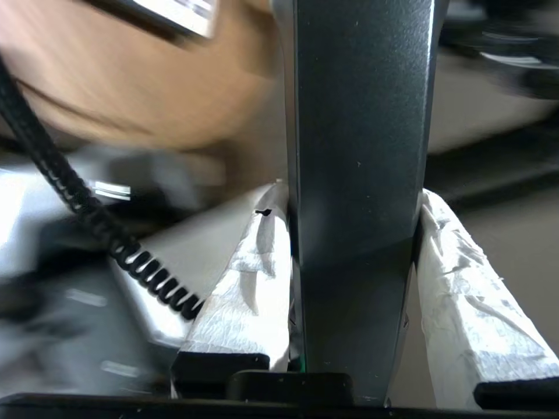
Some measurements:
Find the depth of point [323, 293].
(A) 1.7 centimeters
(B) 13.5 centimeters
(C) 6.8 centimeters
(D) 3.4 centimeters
B
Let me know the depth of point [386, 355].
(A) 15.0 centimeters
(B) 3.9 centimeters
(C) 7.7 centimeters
A
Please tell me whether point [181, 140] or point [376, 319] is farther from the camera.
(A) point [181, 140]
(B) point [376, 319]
A
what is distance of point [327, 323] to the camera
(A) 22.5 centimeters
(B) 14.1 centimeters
B
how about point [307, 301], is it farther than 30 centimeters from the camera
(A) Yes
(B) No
B
